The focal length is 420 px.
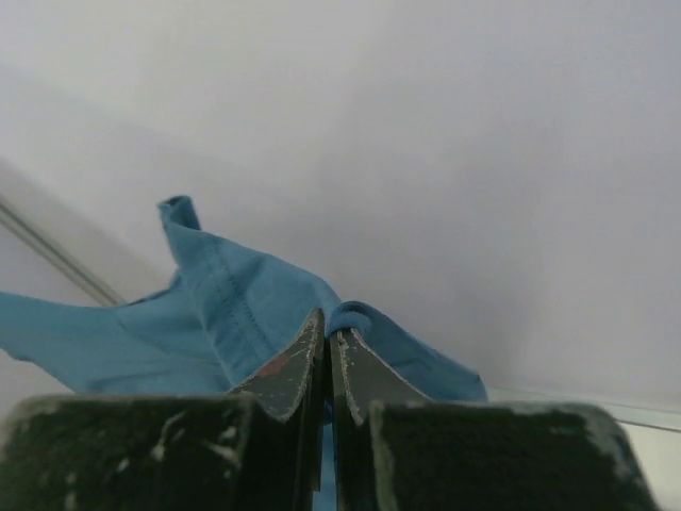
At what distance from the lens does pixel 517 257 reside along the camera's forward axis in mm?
422

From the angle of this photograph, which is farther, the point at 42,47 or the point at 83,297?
the point at 83,297

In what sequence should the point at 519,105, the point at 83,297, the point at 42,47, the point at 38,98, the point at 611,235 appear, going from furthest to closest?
the point at 83,297 > the point at 38,98 > the point at 42,47 > the point at 611,235 > the point at 519,105

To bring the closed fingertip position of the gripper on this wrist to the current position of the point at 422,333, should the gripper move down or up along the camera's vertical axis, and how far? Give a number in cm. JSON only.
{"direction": "down", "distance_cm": 8.6}

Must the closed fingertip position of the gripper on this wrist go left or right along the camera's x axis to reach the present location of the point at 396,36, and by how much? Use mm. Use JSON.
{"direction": "right", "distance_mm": 47}

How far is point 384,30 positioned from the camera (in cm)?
31.7

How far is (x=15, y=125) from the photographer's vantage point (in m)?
0.59

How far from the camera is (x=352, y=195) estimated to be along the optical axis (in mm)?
447

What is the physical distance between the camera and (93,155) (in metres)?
0.58

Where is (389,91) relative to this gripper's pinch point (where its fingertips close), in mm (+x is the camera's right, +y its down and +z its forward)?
(45, -161, 200)

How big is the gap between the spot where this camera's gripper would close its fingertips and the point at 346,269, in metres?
0.40

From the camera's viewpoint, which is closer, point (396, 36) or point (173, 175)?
point (396, 36)

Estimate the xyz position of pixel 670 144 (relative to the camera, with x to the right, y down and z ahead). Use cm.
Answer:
(23.6, -8.2, 29.5)

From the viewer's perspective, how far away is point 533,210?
376 millimetres

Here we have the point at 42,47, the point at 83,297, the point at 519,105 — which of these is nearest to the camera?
the point at 519,105

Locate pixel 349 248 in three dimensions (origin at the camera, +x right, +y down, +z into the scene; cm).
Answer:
(1.1, -1.3, 51.2)

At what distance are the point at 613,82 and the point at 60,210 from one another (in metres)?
0.81

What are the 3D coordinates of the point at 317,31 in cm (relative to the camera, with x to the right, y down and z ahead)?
(-1.9, -18.6, 33.8)

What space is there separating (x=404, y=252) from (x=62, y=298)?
2.517 ft

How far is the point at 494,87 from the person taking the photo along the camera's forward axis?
0.32 meters

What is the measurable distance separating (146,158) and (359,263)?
0.31 meters

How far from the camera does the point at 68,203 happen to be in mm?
698

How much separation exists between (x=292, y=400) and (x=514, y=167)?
33.9 cm

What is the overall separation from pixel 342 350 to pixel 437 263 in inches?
15.30

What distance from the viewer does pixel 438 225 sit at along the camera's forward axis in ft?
1.41

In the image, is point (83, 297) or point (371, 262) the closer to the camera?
point (371, 262)

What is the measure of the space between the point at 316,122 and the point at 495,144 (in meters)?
0.17
